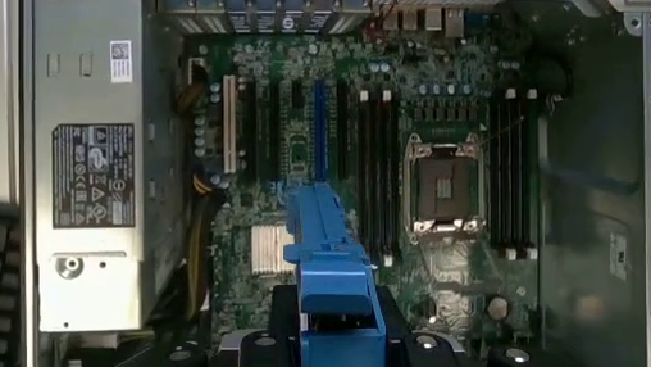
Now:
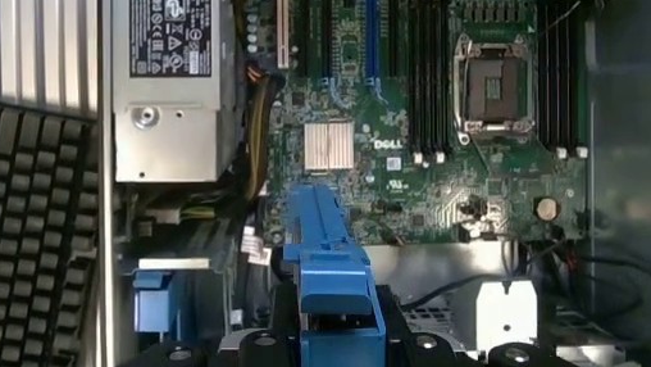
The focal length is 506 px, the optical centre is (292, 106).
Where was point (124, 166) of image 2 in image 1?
[48, 316]
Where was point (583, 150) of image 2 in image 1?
[533, 251]
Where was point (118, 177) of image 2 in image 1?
[42, 327]
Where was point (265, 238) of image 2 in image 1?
[214, 340]
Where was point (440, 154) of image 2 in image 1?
[389, 255]
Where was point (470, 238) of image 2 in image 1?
hidden
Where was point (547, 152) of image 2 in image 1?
[498, 251]
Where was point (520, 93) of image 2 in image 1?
[472, 192]
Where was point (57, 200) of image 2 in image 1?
[3, 306]
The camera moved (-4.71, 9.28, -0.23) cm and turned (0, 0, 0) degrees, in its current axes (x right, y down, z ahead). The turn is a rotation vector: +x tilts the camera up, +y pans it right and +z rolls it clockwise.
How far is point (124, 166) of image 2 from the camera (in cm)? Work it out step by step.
Same point in image 1: (48, 316)
Lens distortion: small
Without the rotation = (48, 316) rotated by (0, 0, 0) degrees = (48, 316)
Disparity in y = 316 - 166 = 150 px
Pixels from centre = 316 - 106 = 210 px
Depth = (focal length · move down - pixels from centre · move ahead) / disparity = (506 · 9.28 - 210 · (-0.23)) / 150 = (4695.68 - (-48.3)) / 150 = 4743.98 / 150 = 31.6 cm
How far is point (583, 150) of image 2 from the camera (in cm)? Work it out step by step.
Same point in image 1: (533, 251)
Lens distortion: small
Without the rotation = (533, 251) rotated by (0, 0, 0) degrees = (533, 251)
Disparity in y = 251 - 150 = 101 px
Pixels from centre = 251 - 106 = 145 px
Depth = (focal length · move down - pixels from centre · move ahead) / disparity = (506 · 9.28 - 145 · (-0.23)) / 101 = (4695.68 - (-33.35)) / 101 = 4729.03 / 101 = 46.8 cm
